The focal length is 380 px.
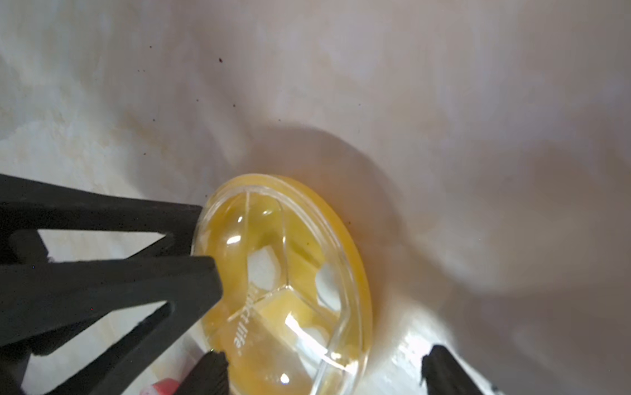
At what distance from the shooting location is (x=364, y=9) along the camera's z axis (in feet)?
0.360

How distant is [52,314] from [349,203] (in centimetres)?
8.5

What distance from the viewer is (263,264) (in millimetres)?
135

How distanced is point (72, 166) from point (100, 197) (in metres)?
0.144

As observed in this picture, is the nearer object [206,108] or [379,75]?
[379,75]

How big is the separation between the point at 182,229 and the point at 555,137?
0.129 meters

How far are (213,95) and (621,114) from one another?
137mm

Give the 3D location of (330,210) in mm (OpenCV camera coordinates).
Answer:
(5, 3, 124)

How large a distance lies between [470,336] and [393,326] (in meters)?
0.023

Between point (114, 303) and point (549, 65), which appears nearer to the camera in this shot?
point (549, 65)

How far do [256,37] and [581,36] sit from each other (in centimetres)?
10.3

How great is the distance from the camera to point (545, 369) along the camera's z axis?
0.093 meters

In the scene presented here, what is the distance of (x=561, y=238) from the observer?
8.7cm

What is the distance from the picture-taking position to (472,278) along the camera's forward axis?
101 millimetres

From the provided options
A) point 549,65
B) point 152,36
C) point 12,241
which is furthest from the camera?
point 152,36

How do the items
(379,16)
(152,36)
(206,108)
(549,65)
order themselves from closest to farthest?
1. (549,65)
2. (379,16)
3. (206,108)
4. (152,36)

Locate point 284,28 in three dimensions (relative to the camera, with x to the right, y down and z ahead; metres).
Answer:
(-0.011, -0.057, 0.130)

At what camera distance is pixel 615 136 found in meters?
0.078

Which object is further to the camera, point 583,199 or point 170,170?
point 170,170

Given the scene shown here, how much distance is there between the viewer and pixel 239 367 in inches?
5.41

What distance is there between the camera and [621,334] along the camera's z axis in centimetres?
8.3

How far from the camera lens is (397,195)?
0.111m

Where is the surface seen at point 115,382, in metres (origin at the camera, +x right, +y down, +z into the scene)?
(-0.060, 0.051, 0.120)
